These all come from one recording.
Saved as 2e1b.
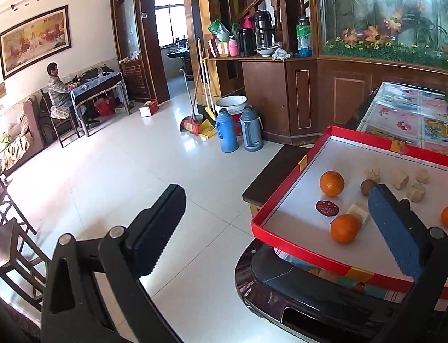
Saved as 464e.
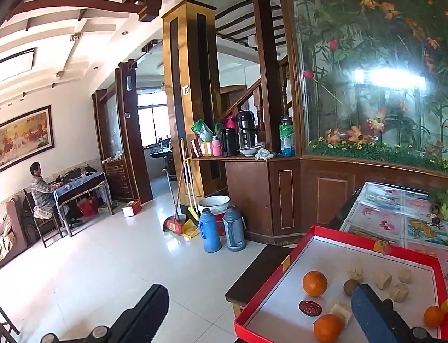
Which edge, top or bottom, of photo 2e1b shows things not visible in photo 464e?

bottom

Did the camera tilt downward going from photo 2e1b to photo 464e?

no

